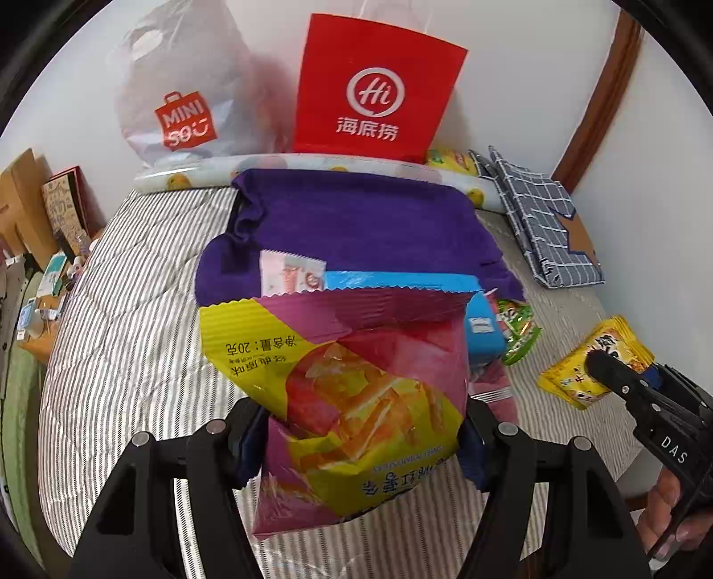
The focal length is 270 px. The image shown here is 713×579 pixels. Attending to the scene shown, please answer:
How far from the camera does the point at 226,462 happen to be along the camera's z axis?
63 mm

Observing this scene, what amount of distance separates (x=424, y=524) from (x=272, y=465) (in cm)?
18.0

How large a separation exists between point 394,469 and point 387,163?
1.356 feet

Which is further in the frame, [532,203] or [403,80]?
[532,203]

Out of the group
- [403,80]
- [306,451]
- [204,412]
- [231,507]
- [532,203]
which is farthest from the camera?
[532,203]

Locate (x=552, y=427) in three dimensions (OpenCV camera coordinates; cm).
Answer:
(22.0, 14.4, 23.6)

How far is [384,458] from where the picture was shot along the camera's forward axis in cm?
6.8

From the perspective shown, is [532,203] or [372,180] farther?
[532,203]

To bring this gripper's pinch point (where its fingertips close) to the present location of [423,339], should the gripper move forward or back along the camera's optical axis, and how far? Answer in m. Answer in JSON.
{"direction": "back", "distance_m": 0.046}

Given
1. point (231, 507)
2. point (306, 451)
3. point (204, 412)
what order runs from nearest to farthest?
point (231, 507) < point (306, 451) < point (204, 412)

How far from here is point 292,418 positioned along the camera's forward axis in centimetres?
7.3

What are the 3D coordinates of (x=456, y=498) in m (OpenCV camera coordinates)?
(0.082, 0.169, 0.183)

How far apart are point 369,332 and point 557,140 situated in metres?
0.794

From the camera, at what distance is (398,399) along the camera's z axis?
7.4 centimetres

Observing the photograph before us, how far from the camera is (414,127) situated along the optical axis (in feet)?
1.215

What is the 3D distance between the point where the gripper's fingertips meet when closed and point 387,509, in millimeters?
136

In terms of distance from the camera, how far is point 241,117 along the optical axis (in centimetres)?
29.8

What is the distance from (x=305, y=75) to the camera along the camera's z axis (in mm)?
282

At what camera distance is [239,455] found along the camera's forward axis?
0.213ft

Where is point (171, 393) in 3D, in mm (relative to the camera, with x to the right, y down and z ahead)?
(-166, 78, 186)

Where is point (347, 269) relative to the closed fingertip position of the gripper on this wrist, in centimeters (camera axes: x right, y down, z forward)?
(-1.6, -7.2, 17.1)

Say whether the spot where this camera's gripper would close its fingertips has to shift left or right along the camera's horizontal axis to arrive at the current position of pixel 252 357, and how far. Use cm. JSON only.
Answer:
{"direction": "left", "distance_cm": 3.1}

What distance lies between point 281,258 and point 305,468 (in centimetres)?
17.8

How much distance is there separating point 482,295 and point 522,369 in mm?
116

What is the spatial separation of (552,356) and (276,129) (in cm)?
54.5

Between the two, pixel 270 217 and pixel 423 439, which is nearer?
pixel 423 439

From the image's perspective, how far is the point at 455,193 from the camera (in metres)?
0.409
